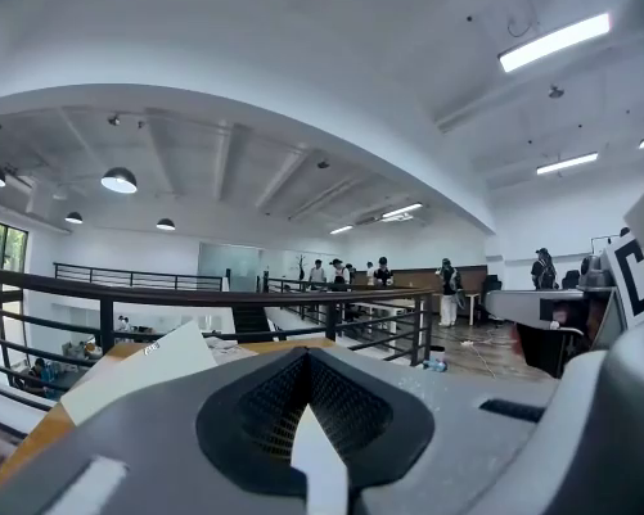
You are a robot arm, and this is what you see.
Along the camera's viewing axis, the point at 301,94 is 1.21 meters out.
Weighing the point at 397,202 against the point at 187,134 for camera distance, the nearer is the point at 187,134.
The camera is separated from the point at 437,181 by 2.20 meters.
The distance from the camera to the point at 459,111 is 2.16 meters.
